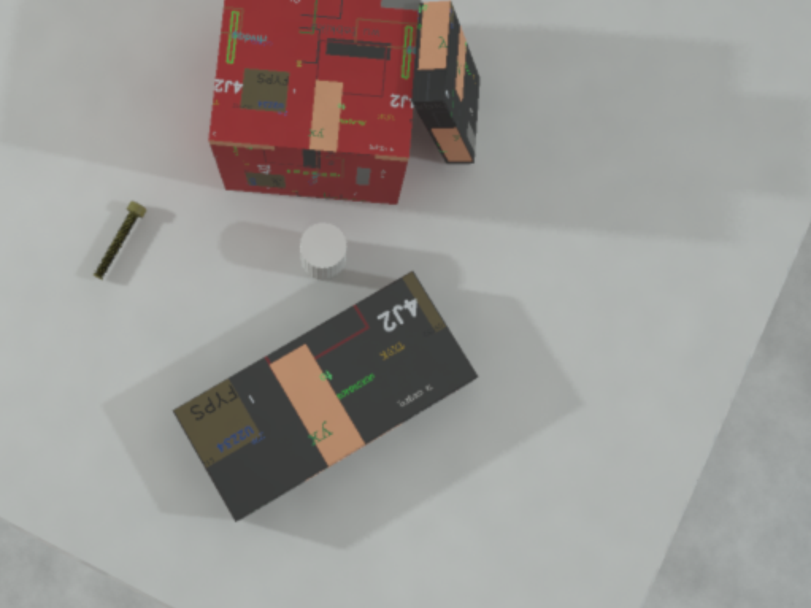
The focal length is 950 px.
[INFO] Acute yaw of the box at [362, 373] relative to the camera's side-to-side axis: 31°
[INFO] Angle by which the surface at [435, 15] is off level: 18°
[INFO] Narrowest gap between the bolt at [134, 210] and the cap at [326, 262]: 0.082 m
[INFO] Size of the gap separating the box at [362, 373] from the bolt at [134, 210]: 0.078 m
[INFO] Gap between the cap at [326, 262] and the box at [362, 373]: 0.021 m
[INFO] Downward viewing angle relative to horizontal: 78°
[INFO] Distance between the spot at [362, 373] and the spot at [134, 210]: 0.143 m
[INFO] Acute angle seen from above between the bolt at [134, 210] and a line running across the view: 63°
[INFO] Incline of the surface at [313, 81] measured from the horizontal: 0°
